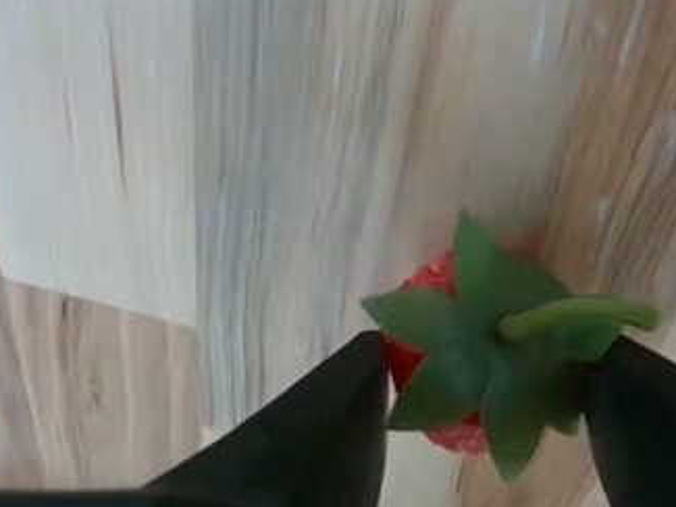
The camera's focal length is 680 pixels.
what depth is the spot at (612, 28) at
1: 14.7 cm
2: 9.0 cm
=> 2
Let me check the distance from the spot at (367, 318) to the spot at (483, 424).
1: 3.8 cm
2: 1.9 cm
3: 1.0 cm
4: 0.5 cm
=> 1
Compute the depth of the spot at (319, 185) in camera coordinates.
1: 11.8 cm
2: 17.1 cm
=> 1
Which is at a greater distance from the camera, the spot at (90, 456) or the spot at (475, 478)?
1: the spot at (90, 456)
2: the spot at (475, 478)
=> 1
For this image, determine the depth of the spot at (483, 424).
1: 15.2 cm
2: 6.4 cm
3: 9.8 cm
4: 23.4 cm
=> 3
